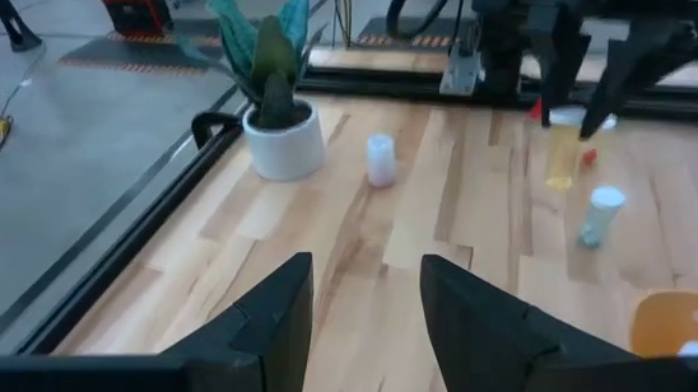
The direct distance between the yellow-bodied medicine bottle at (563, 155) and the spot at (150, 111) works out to 2.5 m.
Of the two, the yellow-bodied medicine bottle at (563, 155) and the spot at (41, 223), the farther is the spot at (41, 223).
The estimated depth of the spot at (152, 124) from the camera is 2.3 m.
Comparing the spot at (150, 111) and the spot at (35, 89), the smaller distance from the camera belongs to the spot at (150, 111).
